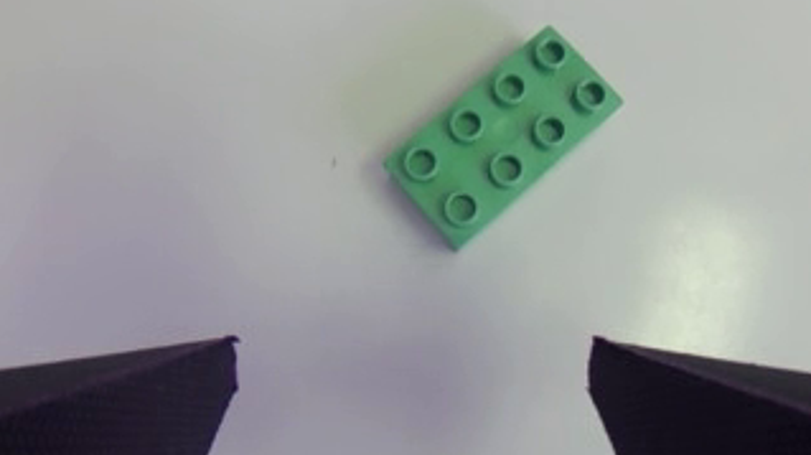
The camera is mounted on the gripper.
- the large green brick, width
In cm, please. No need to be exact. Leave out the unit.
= 3
